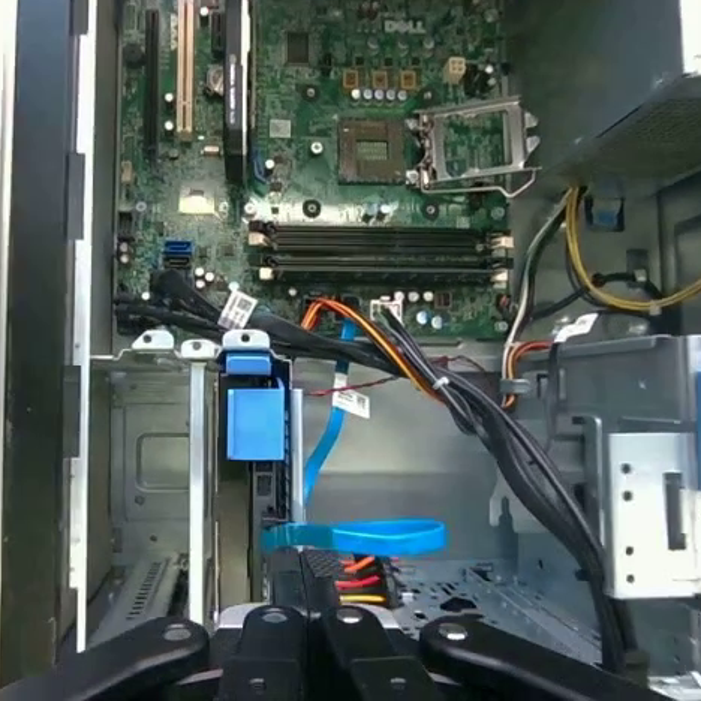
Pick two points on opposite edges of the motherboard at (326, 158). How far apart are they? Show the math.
Physical span ≈ 24.3 cm
Endpoints: (120, 151), (520, 165)
Span in the image = √((520 - 120)² + (165 - 151)²) = 400 px
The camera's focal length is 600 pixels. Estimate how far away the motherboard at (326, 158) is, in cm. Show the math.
Distance = focal length × physical span / span in the image = 600 × 24.3 / 400 = 36.5 cm
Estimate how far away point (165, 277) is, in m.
0.316
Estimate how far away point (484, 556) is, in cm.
37.4
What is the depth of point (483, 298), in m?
0.372
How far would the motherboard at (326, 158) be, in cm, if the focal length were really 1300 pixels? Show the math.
Distance = focal length × physical span / span in the image = 1300 × 24.3 / 400 = 79.0 cm
